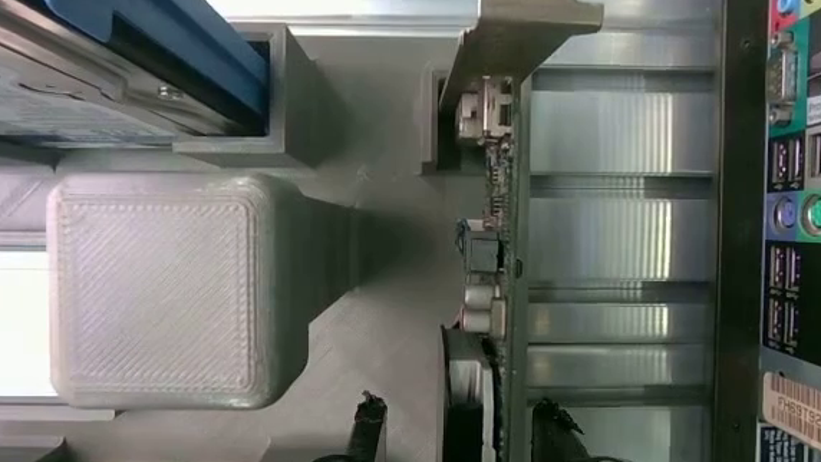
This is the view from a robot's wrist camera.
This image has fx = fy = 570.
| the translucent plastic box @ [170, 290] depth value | 6cm |
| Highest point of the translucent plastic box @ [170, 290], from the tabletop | 14cm |
